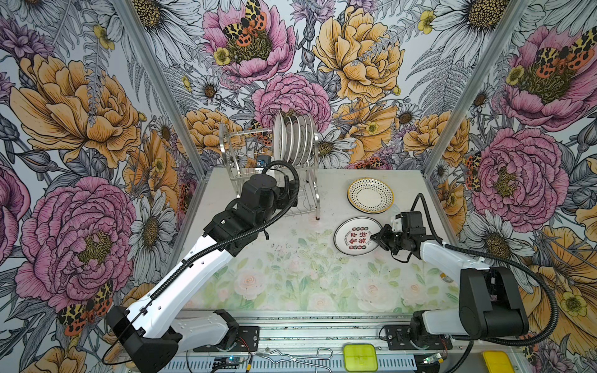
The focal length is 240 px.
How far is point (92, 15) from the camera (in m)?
0.628
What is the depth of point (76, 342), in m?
0.587
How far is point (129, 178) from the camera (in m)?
0.761
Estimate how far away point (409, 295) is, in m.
0.851
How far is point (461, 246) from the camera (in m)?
1.017
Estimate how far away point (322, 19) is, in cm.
77.7
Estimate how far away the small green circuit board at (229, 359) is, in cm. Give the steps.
Edge pixels: (213, 359), (245, 359)
Actual size ≈ 10.3 cm
Apparent size = 245 - 213 = 32 px
Depth = focal length * actual size / apparent size = 240 * 10.3 / 32 = 77.2 cm
